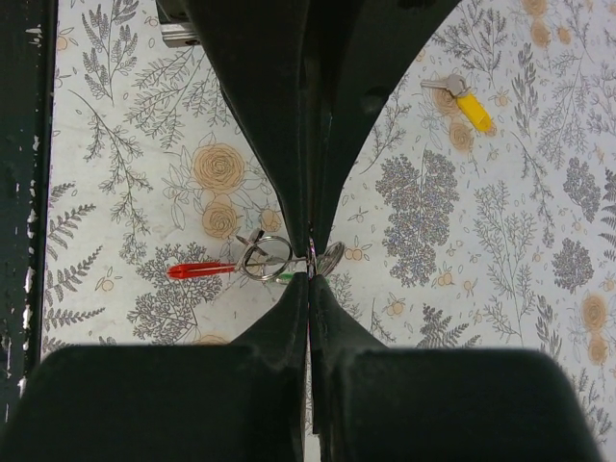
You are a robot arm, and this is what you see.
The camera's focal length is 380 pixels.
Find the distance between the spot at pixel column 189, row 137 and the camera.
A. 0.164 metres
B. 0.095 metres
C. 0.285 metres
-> C.
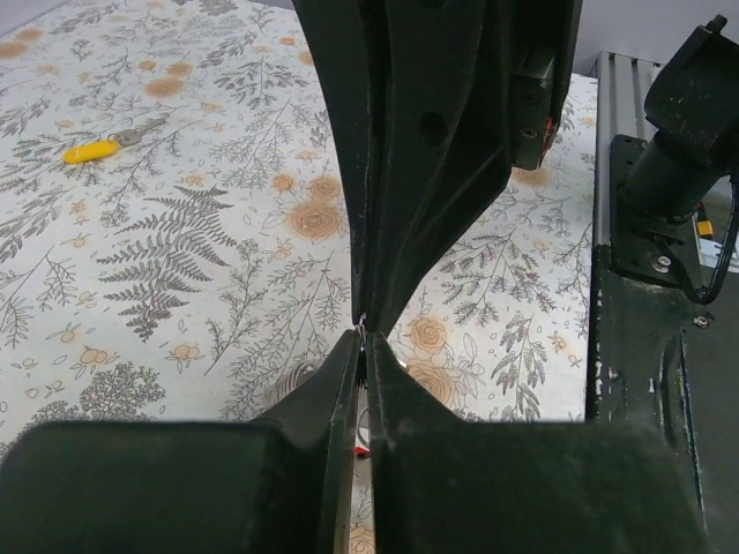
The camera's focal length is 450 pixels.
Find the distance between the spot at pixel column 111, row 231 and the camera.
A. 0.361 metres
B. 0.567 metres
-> A.
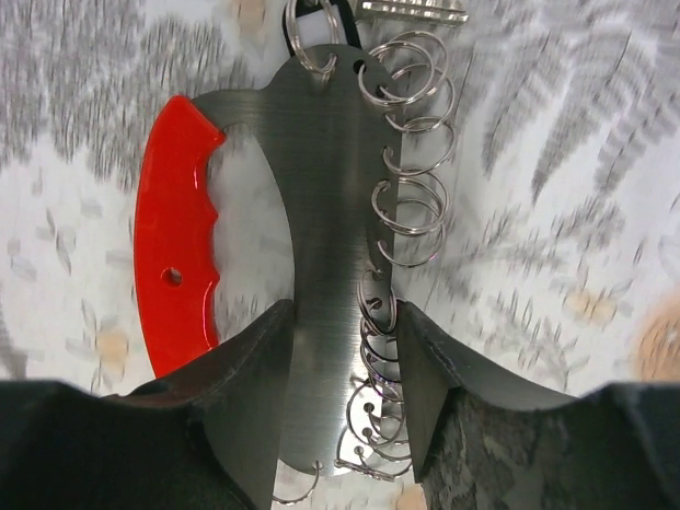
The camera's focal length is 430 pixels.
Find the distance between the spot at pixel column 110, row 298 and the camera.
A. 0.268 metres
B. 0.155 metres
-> B.
